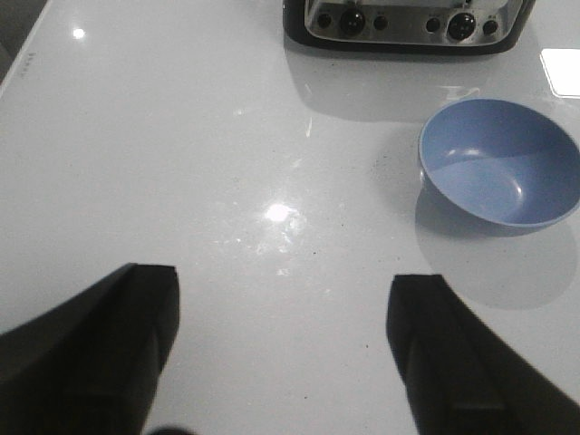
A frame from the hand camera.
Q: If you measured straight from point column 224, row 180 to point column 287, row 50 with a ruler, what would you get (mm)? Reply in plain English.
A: distance from point column 224, row 180 to point column 287, row 50 is roughly 197 millimeters
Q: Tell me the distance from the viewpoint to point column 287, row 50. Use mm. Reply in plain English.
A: Point column 287, row 50 lies at roughly 527 millimeters from the camera.
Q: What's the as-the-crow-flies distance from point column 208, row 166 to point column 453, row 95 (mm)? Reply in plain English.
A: The distance separating point column 208, row 166 and point column 453, row 95 is roughly 274 millimeters.
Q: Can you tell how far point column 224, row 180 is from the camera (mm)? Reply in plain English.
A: The camera sees point column 224, row 180 at a depth of 426 millimeters.
